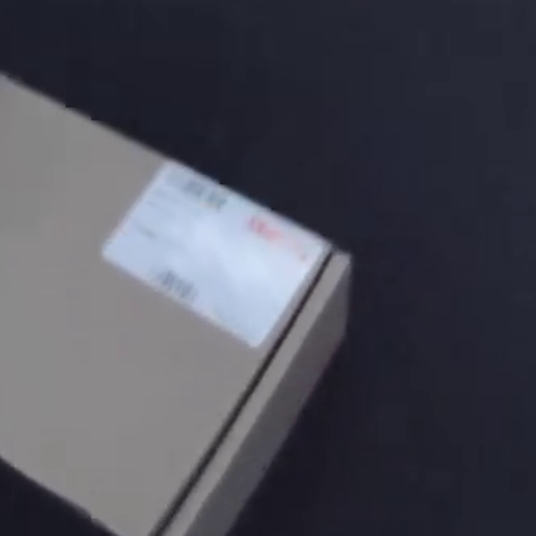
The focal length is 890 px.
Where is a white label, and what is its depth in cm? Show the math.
Pixel: (207, 247)
Edges: (135, 203), (292, 296)
Span in pixels = √((292 - 135)² + (296 - 203)²) = 182 px
Real span ≈ 6.8 cm
Depth = focal length × real span / span in pixels = 890 × 6.8 / 182 = 33.3 cm
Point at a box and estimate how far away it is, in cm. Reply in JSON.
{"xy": [140, 324], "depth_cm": 30.4}
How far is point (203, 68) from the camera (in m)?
0.464
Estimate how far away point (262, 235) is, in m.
0.317
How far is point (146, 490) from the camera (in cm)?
27.9
